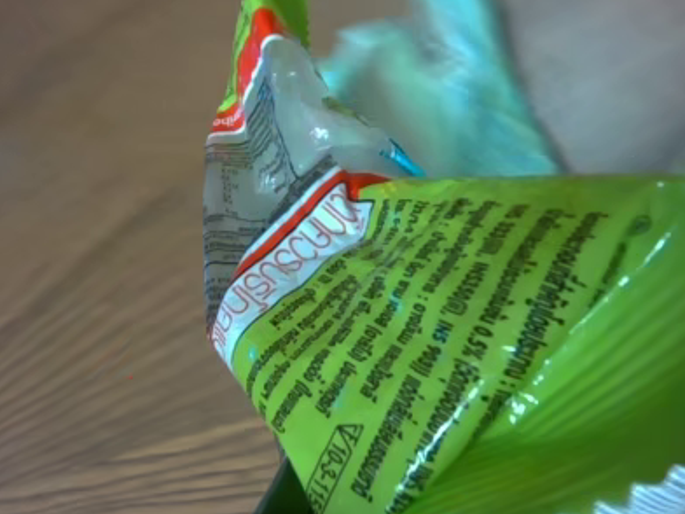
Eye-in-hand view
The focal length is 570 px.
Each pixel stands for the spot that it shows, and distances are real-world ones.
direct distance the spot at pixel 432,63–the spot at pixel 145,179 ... 15.3 centimeters
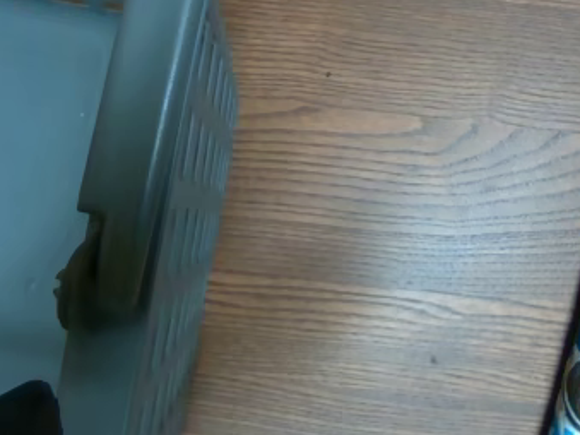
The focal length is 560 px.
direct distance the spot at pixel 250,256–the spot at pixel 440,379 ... 16.0 centimeters
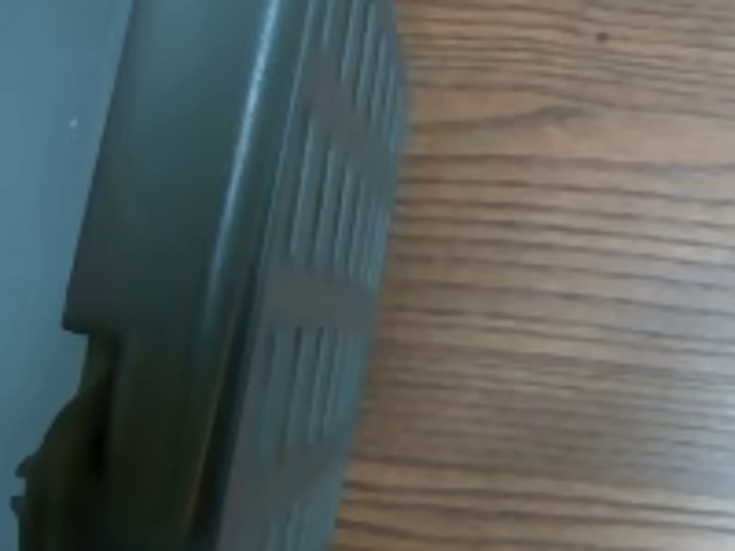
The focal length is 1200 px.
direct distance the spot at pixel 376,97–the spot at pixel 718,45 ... 12.9 centimeters
